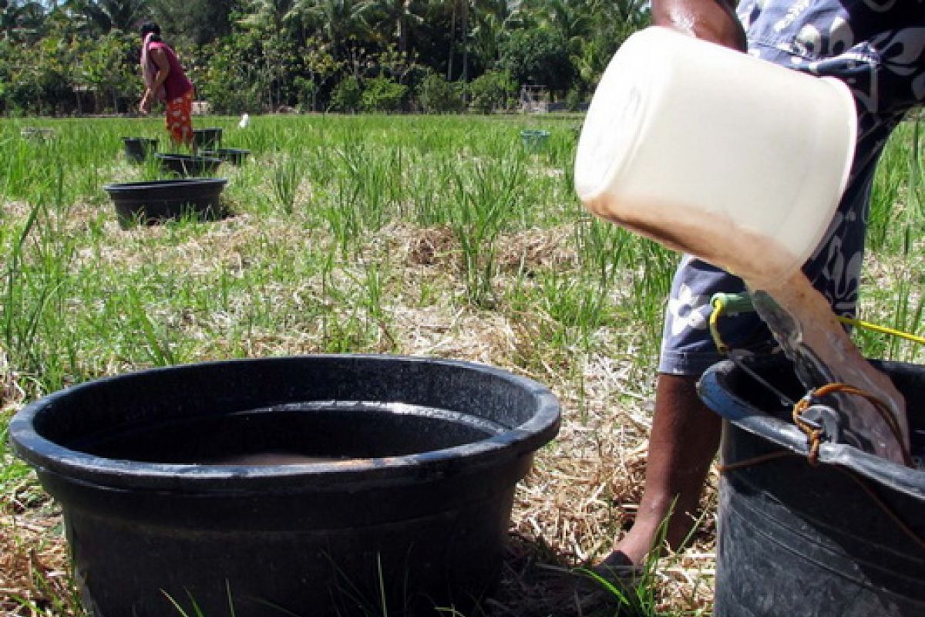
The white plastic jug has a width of 0.18 m.
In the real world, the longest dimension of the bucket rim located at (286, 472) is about 0.57 m.
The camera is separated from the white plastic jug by 1.33 m.
